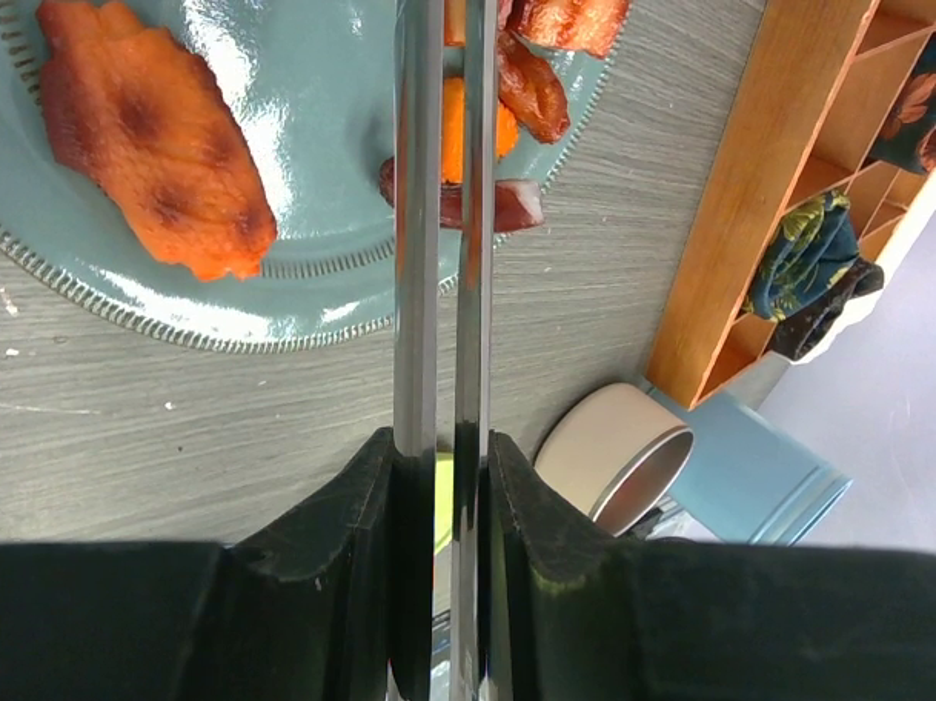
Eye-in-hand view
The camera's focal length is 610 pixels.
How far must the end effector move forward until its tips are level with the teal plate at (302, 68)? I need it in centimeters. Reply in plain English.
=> The forward offset of the teal plate at (302, 68) from the gripper's fingertips along the gripper's axis is 9.1 centimeters.
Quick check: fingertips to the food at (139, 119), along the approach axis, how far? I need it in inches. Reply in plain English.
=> In the gripper's forward direction, the gap from the tips to the food at (139, 119) measures 2.0 inches.
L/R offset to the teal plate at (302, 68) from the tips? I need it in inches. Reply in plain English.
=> I need to move sideways to line up with the teal plate at (302, 68), and the move is 1.5 inches left.
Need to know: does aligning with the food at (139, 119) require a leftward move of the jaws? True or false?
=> true
